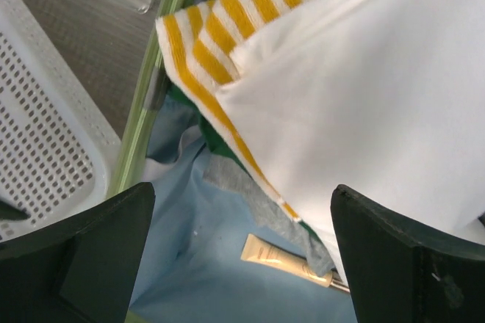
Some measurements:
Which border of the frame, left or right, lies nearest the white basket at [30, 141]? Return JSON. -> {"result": "left"}
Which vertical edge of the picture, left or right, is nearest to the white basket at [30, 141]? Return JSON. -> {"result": "left"}
